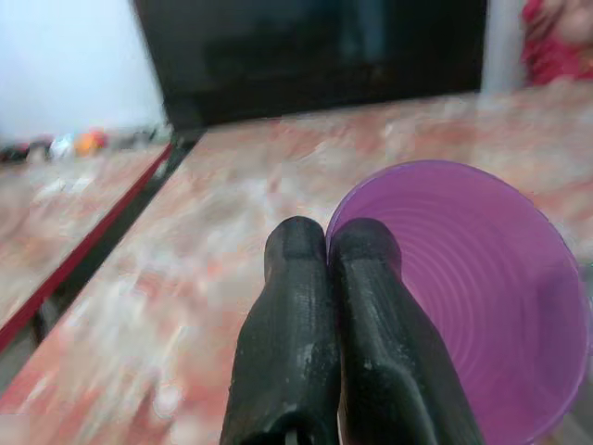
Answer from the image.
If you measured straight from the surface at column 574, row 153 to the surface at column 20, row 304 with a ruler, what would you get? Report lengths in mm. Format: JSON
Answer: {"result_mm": 689}
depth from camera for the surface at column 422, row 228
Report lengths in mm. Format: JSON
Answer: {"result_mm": 129}
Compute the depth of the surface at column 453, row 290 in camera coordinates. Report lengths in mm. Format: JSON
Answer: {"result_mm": 132}
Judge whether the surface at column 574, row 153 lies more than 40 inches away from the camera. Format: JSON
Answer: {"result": false}
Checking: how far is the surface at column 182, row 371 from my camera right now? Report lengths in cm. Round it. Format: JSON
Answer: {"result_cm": 27}
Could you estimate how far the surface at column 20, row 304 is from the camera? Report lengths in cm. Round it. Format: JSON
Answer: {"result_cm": 39}
